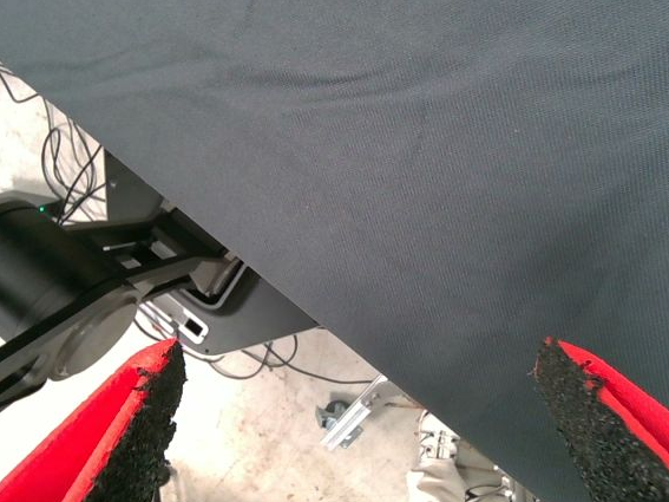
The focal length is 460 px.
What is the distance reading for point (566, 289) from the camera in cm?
16.5

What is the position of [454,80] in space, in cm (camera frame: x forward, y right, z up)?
(15.4, 4.0, 5.7)

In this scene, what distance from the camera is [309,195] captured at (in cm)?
18.2

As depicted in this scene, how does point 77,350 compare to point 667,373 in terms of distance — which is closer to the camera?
point 667,373

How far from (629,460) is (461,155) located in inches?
4.42

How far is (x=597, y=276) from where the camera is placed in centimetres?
16.1

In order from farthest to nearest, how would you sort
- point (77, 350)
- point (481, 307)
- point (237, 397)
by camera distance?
point (237, 397), point (77, 350), point (481, 307)

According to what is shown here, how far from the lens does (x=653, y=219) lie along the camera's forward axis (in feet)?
0.493

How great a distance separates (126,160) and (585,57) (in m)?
0.182

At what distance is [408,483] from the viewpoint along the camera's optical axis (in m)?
1.220

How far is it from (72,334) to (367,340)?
1.235 feet

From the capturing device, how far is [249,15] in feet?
0.544

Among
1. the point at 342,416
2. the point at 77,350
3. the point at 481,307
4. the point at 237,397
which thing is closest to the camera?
the point at 481,307

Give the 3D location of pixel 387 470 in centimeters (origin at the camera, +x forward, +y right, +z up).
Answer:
(146.6, 17.1, -70.8)

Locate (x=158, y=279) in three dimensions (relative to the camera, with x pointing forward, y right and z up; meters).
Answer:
(0.643, -0.252, -0.041)

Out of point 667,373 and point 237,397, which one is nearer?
point 667,373

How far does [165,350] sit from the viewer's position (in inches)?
3.42

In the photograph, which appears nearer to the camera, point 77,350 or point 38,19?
point 38,19

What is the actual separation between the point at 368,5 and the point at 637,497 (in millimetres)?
151

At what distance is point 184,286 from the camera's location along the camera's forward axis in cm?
79.0

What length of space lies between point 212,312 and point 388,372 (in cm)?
81.9

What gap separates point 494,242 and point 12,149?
1.834 metres

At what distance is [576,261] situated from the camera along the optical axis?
0.161 metres
